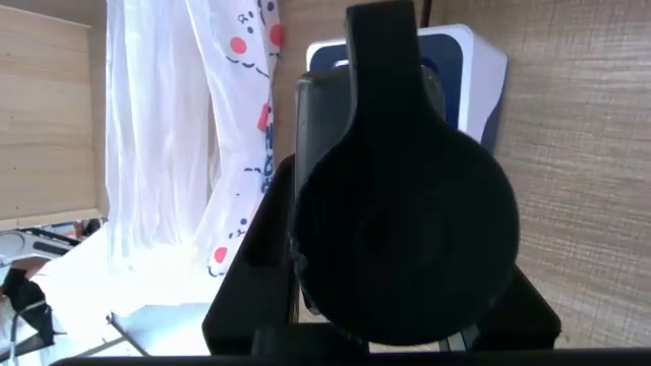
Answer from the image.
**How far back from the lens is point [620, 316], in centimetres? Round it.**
17

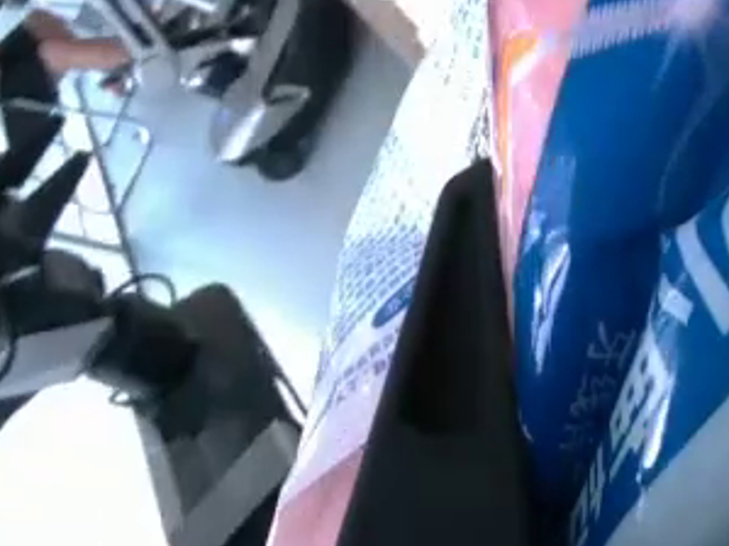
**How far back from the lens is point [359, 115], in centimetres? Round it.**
210

